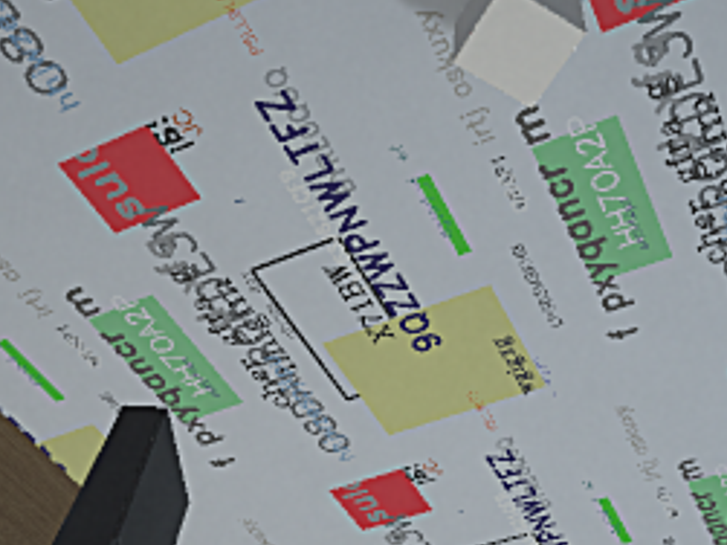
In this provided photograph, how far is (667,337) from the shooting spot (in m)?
0.470

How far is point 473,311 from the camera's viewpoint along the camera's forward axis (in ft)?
1.553

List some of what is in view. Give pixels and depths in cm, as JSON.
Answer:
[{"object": "cube", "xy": [517, 30], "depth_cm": 34.8}]

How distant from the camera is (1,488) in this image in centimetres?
179.6

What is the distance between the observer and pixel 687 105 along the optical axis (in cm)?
39.5

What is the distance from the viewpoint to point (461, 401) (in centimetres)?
51.1
